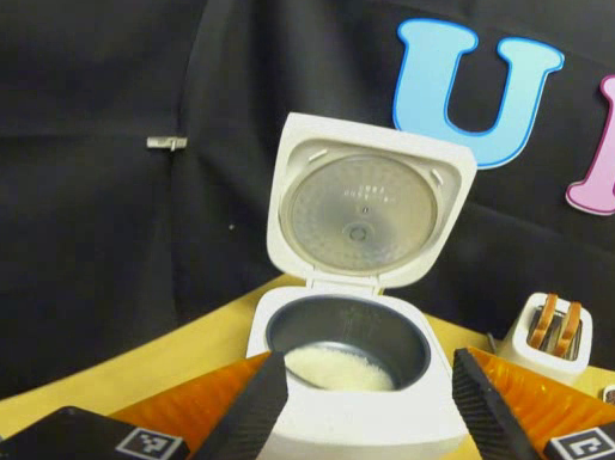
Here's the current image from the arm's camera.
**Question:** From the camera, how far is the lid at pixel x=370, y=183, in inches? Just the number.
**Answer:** 18.3

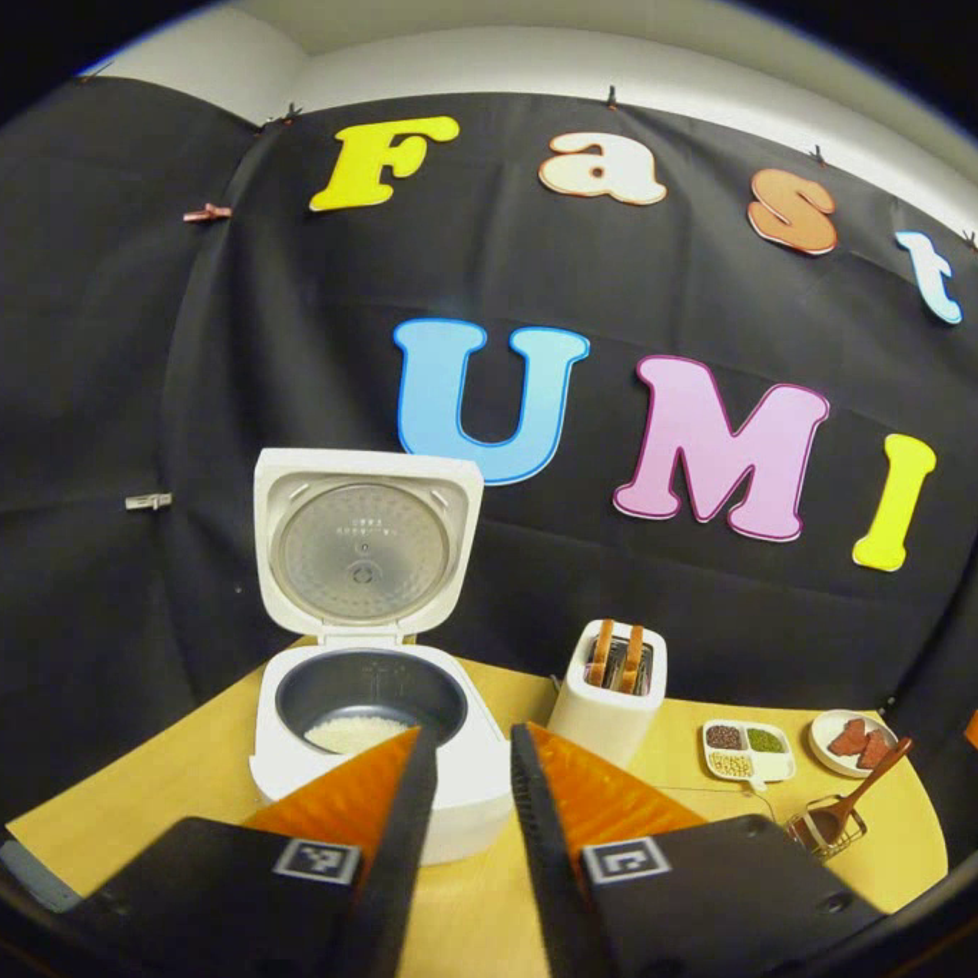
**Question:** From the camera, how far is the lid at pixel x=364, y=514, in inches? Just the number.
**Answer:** 18.7

